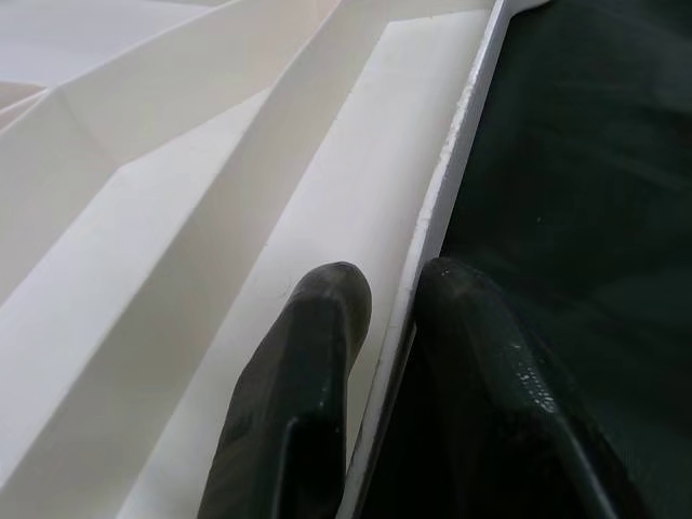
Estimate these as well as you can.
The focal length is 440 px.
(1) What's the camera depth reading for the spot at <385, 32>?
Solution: 231 mm
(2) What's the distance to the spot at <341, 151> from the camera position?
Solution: 190 mm
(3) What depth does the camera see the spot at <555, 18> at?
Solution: 207 mm
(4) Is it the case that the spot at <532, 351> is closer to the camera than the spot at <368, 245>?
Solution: yes
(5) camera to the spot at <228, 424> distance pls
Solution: 63 mm
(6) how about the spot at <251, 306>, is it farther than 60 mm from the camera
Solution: yes
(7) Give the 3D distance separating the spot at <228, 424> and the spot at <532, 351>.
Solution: 45 mm
